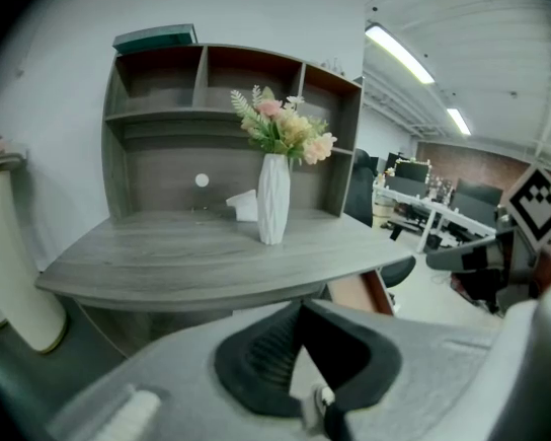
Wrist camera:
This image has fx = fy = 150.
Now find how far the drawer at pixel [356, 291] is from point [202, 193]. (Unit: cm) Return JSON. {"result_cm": 68}
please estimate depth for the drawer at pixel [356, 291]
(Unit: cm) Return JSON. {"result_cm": 43}
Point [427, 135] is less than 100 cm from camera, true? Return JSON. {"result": false}
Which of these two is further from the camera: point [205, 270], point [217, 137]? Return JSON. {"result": "point [217, 137]"}
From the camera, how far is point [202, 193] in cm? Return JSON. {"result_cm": 61}
